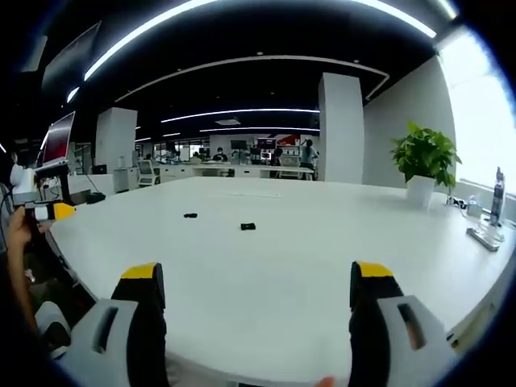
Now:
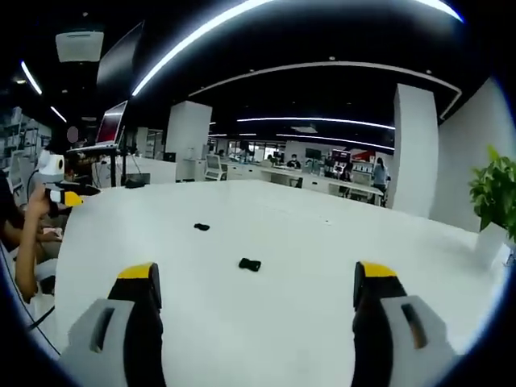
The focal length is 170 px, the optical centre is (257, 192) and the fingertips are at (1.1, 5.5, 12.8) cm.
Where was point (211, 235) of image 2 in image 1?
[200, 222]
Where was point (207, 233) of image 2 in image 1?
[196, 220]
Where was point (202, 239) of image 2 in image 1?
[193, 226]
